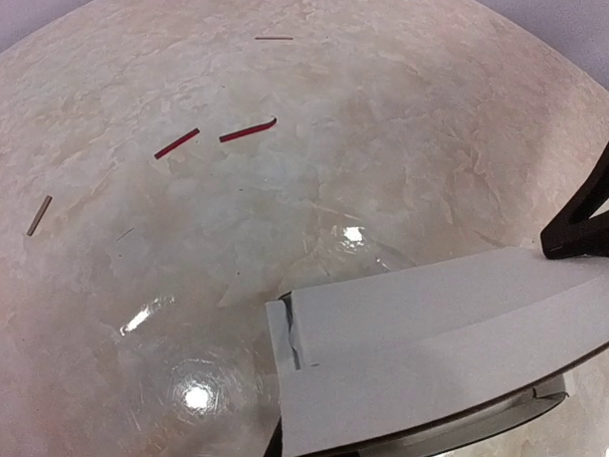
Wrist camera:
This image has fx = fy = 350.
- Tell me how far it is between the spot at [538, 33] and the spot at [140, 212]. (in centimetres) Just the number.
= 61.6
- Tell me how far it is between the spot at [444, 438] and the spot at [463, 235]. (in centimetres) Just the number.
= 12.1
- Tell me how far it is between the spot at [463, 189] and the spot at [117, 245]. (in centimetres) Just the number.
= 22.1
- Quick one: depth of the spot at [463, 189]? (in centimetres) Just the number.
= 22.3
- Estimate depth: the spot at [538, 33]. (in centimetres) Just the number.
= 42.3
